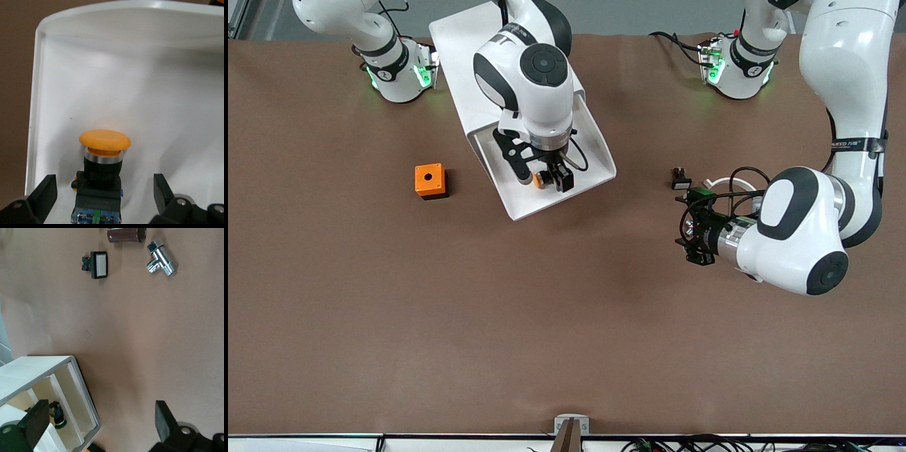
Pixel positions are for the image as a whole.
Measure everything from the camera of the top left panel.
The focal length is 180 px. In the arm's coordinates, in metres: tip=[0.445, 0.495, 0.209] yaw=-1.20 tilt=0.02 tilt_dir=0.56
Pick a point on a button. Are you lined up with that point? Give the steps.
Button: at (102, 167)
Going straight down, the gripper lands at: (105, 178)
Gap right in the image ~ 0.000 m
Gap up in the image ~ 0.022 m
Image right, in the arm's axes = (cos(yaw), sin(yaw)) = (cos(-1.20), sin(-1.20)) = (0.362, -0.932)
Image up, in the arm's axes = (-sin(yaw), cos(yaw)) = (0.932, 0.362)
Move = gap right * image right + gap up * image up = 0.000 * (0.362, -0.932) + 0.022 * (0.932, 0.362) = (0.021, 0.008) m
Goal = tip + move = (0.445, 0.495) + (0.021, 0.008) = (0.466, 0.503) m
Distance to move = sqrt(0.021**2 + 0.008**2) = 0.022 m
Lined up (within 0.02 m)? 0.022 >= 0.02, so no
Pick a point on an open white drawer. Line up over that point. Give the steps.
Open white drawer: at (162, 93)
Going straight down, the gripper lands at: (105, 178)
Gap right in the image ~ 0.051 m
Gap up in the image ~ 0.076 m
Image right, in the arm's axes = (cos(yaw), sin(yaw)) = (cos(-1.20), sin(-1.20)) = (0.362, -0.932)
Image up, in the arm's axes = (-sin(yaw), cos(yaw)) = (0.932, 0.362)
Move = gap right * image right + gap up * image up = 0.051 * (0.362, -0.932) + 0.076 * (0.932, 0.362) = (0.089, -0.020) m
Goal = tip + move = (0.445, 0.495) + (0.089, -0.020) = (0.534, 0.475) m
Distance to move = sqrt(0.089**2 + (-0.020)**2) = 0.091 m
Lined up already (within 0.02 m)? 0.091 >= 0.02, so no
